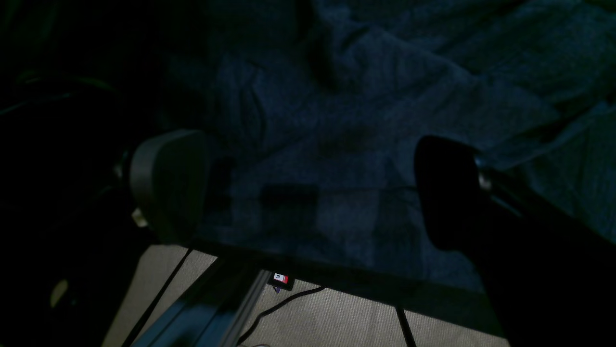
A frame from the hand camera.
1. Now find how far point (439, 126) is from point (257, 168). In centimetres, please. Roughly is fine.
~12 cm
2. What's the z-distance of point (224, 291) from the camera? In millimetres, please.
~262 mm
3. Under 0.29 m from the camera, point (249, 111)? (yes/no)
yes
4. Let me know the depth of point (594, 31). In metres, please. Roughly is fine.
~0.15 m
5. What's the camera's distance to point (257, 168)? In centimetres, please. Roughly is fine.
~18 cm
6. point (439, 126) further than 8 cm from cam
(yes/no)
yes
